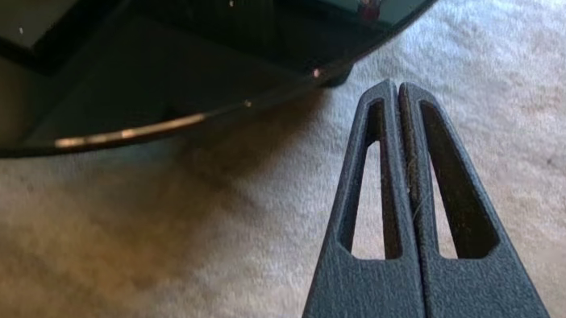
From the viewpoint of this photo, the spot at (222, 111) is forty centimetres away.
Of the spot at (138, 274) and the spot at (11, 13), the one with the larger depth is the spot at (138, 274).
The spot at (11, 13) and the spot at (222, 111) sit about twenty-one centimetres from each other.
